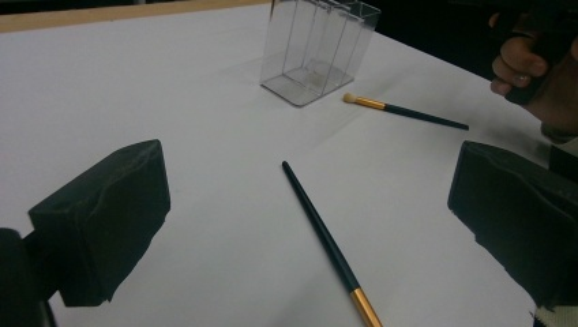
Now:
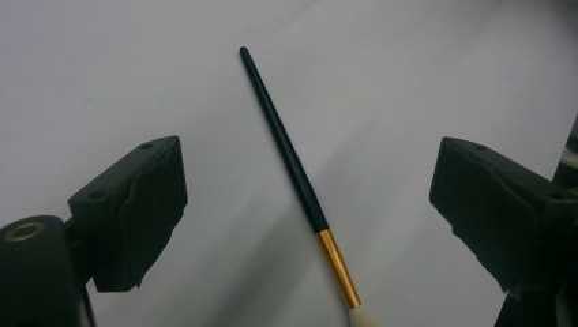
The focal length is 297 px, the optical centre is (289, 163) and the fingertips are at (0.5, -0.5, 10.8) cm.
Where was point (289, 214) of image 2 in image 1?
[322, 274]
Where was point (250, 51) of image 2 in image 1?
[289, 163]
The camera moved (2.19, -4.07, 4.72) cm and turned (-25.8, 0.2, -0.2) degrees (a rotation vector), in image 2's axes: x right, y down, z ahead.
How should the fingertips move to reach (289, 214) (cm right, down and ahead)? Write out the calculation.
Match in image 1: (322, 274)
Lens distortion: small
With the camera's turn undone = (322, 274) rotated by (25.8, -0.2, 0.2) degrees = (319, 136)
Disparity in y = 136 − 214 = -78 px
Pixels from centre = 136 − 163 = -27 px
Depth = (focal length × move down − pixels from centre × move ahead) / disparity = (297 × (-4.07) − (-27) × 4.72) / (-78) = (-1208.79 − (-127.44)) / (-78) = -1081.35 / (-78) = 13.9 cm
Right of the camera = (x − centre x) × depth / focal length = (289 − 289) × 13.9 / 297 = 0.0 cm
Down from the camera = (y − centre y) × depth / focal length = (214 − 163) × 13.9 / 297 = 2.4 cm
From the fingertips = (right, down, depth) − fingertips = (0.0, 2.4, 13.9) − (0.5, -0.5, 10.8) = (-0.5, 2.9, 3.1) cm
Between the fingers? no
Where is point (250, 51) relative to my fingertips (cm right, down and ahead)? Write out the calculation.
Match in image 1: (289, 163)
Lens distortion: small
With the camera's turn undone = (289, 163) rotated by (25.8, -0.2, 0.2) degrees = (288, 19)
Disparity in x = 288 − 250 = 38 px
Pixels from centre = 288 − 289 = -1 px
Depth = (focal length × move right − pixels from centre × move ahead) / disparity = (297 × 2.19 − (-1) × 4.72) / 38 = (650.43 − (-4.72)) / 38 = 655.15 / 38 = 17.2 cm
Right of the camera = (x − centre x) × depth / focal length = (250 − 289) × 17.2 / 297 = -2.3 cm
Down from the camera = (y − centre y) × depth / focal length = (51 − 163) × 17.2 / 297 = -6.5 cm
From the fingertips = (right, down, depth) − fingertips = (-2.3, -6.5, 17.2) − (0.5, -0.5, 10.8) = (-2.8, -6.0, 6.4) cm
Between the fingers? no
